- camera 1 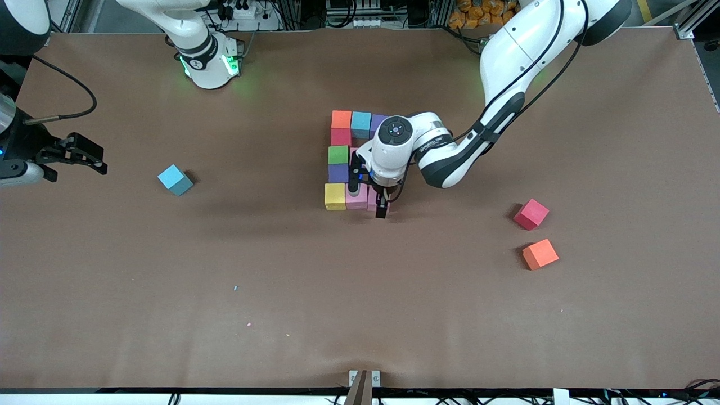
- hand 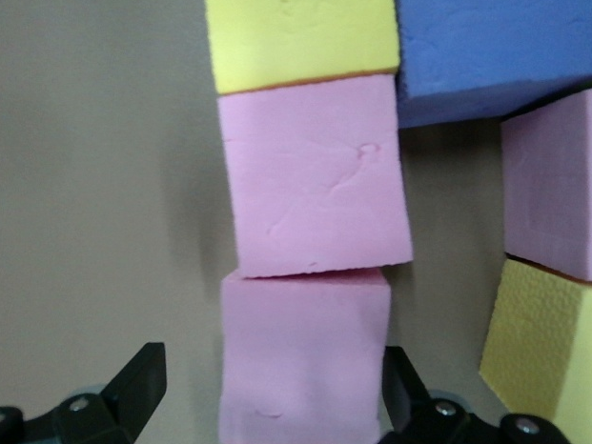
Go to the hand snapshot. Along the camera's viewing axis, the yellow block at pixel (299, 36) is 11.8 cm out.
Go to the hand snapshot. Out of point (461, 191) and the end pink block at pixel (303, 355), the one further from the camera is point (461, 191).
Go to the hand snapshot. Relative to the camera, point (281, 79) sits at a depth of 12.0 cm.
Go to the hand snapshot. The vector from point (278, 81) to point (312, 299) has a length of 7.3 cm.
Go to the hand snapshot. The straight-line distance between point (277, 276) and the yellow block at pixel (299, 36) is 8.0 cm.
